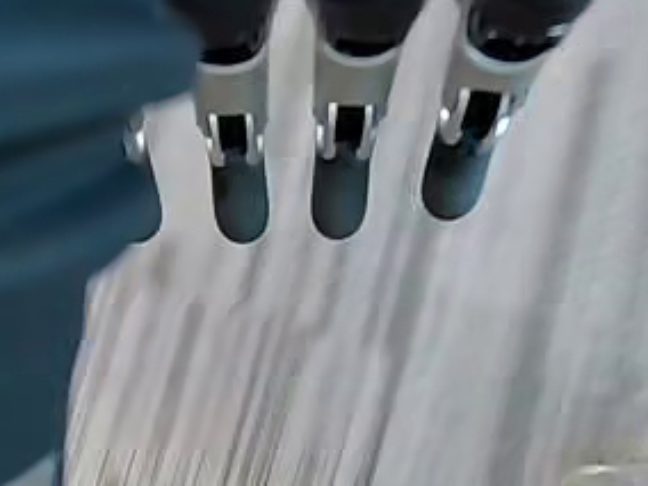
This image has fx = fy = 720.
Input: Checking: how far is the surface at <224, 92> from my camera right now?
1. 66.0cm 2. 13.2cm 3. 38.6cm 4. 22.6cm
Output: 2.
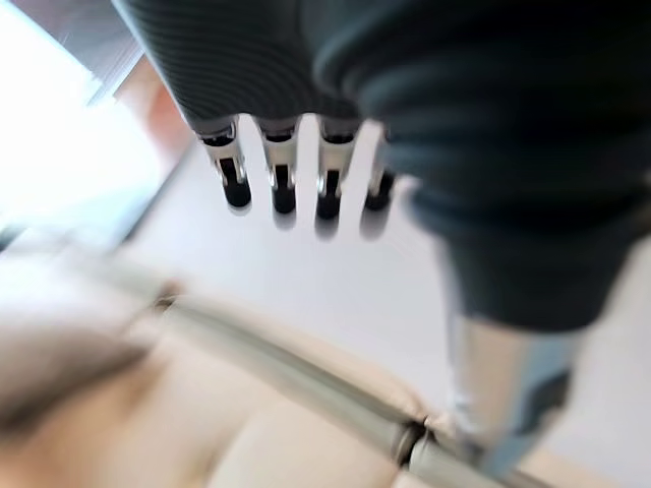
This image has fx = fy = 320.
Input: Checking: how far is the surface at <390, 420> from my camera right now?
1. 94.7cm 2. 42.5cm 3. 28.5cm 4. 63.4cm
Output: 2.
